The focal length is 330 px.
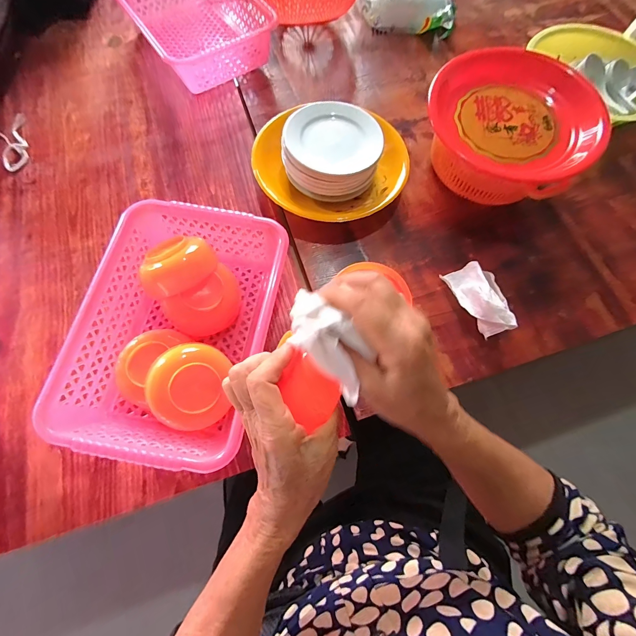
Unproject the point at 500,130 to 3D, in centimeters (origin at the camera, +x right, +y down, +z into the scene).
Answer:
(27.6, -28.3, 49.7)

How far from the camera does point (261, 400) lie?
0.223m

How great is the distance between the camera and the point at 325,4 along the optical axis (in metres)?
0.591

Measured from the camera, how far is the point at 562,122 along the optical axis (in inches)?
19.69

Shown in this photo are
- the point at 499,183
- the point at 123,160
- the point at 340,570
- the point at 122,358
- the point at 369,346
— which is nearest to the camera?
the point at 369,346

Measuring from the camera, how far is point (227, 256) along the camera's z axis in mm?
484

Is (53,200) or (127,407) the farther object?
(53,200)

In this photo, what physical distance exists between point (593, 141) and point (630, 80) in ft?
0.871

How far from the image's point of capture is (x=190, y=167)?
551 millimetres

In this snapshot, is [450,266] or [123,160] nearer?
[450,266]

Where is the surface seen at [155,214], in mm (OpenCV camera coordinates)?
(-219, -140, 443)

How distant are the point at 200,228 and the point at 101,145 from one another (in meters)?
0.297

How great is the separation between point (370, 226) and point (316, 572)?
46.4cm

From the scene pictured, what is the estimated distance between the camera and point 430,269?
0.492 m

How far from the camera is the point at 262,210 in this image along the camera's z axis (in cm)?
52.5

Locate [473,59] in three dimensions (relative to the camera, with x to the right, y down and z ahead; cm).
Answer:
(23.6, -39.1, 49.7)

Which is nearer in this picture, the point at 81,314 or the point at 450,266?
the point at 81,314

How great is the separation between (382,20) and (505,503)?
34.32 inches

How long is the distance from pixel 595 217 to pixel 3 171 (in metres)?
0.972

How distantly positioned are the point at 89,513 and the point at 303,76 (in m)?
0.844

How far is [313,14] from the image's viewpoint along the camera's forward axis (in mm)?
605

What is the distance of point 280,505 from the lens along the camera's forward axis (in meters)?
0.232

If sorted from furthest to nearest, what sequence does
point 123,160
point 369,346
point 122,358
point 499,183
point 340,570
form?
point 123,160 > point 499,183 > point 122,358 > point 340,570 > point 369,346
